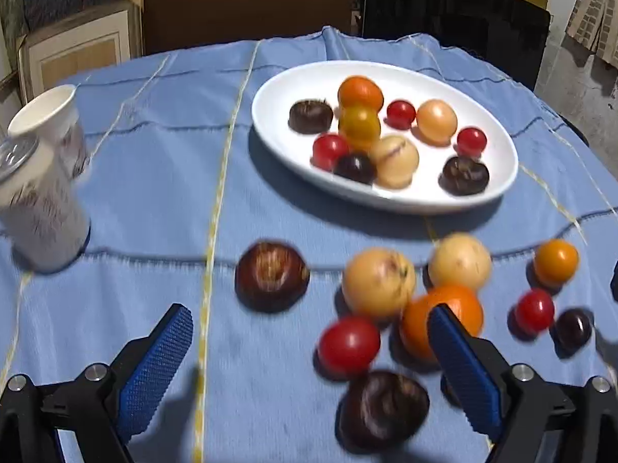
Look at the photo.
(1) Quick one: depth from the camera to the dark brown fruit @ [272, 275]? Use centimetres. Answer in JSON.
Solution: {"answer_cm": 16.9}
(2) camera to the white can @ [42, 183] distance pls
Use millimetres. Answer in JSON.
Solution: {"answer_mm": 140}
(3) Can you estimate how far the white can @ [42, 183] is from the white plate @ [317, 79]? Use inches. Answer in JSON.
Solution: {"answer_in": 11.7}
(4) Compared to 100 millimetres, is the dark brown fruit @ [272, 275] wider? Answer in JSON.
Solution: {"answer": false}
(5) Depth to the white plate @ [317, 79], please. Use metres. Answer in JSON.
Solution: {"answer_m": 0.335}
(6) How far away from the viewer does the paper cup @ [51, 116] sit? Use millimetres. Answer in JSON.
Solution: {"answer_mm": 177}
